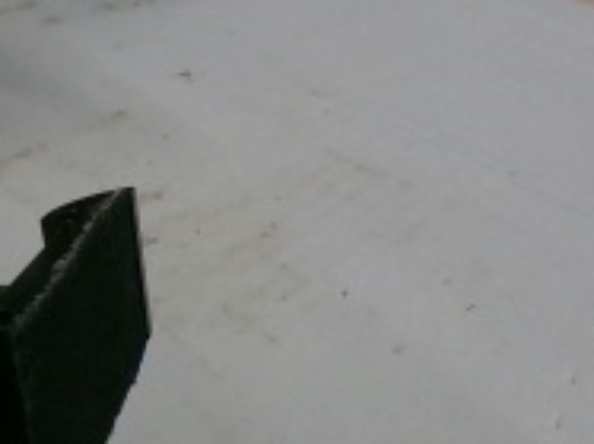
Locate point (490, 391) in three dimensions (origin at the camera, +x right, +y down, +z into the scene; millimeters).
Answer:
(60, 53, 210)

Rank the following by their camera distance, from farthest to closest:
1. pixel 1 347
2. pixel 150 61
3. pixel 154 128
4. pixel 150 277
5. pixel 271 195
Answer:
1. pixel 150 61
2. pixel 154 128
3. pixel 271 195
4. pixel 150 277
5. pixel 1 347

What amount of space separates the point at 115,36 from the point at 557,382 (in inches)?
13.17

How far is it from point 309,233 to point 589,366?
0.115 meters

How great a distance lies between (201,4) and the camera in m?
0.467

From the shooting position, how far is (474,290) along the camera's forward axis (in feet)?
0.807

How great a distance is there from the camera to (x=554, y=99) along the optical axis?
353 mm

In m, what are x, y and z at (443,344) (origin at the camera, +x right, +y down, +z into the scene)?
(0.049, 0.041, 0.226)

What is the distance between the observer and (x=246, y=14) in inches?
17.80

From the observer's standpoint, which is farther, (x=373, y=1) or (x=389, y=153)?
(x=373, y=1)

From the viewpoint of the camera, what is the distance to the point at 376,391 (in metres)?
0.212

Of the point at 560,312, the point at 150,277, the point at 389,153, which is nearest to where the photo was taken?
the point at 560,312

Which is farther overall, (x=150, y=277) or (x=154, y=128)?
(x=154, y=128)

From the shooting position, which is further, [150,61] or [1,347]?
[150,61]

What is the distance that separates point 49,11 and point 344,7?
19.4 cm

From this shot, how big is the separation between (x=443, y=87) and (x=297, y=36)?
104mm

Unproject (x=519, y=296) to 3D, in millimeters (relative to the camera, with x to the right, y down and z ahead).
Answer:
(79, 27, 242)

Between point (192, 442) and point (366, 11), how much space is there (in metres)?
0.328

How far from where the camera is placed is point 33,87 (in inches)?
15.09

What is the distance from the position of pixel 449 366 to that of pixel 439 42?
0.246 meters

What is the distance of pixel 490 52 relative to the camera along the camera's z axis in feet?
1.302

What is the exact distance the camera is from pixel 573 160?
1.014 feet

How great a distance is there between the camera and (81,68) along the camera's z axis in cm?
40.0
